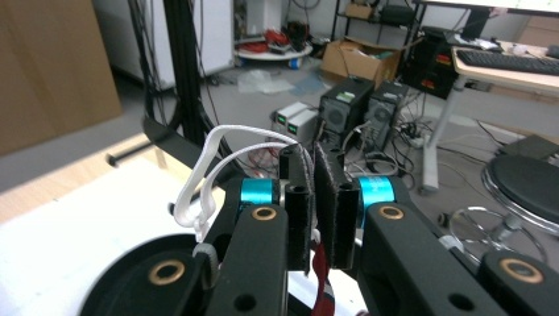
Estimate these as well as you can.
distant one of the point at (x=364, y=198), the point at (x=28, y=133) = point at (x=28, y=133)
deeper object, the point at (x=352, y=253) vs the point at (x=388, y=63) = point at (x=388, y=63)
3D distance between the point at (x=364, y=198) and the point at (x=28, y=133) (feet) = 6
